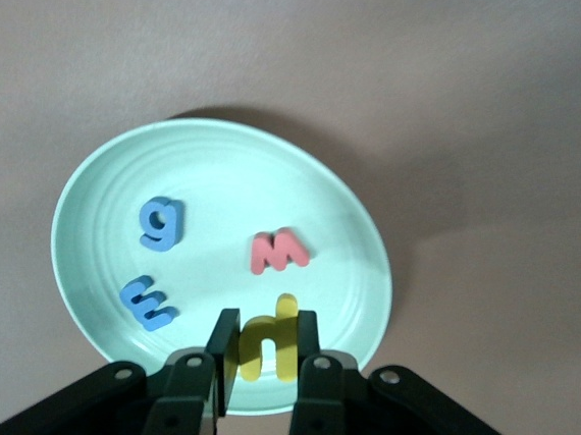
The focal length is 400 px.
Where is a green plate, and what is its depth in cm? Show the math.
Location: (243, 182)
Opposite edges: (52, 248), (381, 240)
Span in the image = √((381 − 52)² + (248 − 240)²) = 329 px
Physical span ≈ 19.0 cm
Depth = focal length × physical span ÷ span in the image = 400 × 19.0 ÷ 329 = 23.1 cm
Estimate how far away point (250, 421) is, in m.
0.31
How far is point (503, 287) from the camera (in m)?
0.24
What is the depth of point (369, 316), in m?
0.23
